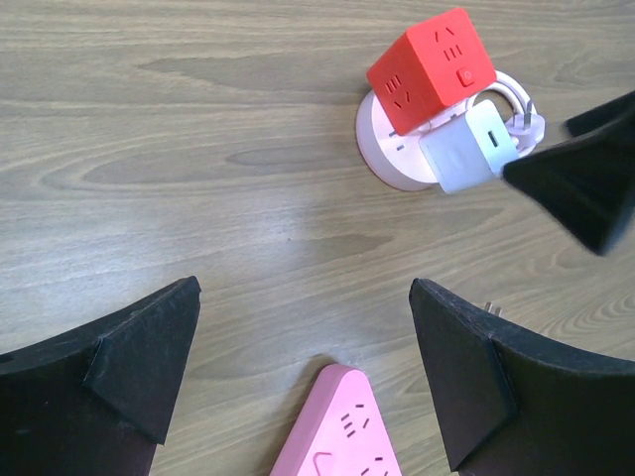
Would the white plug survive a crop that discards the left half of the image? yes
Which vertical edge of the picture, left or right, is furthest from the white plug? left
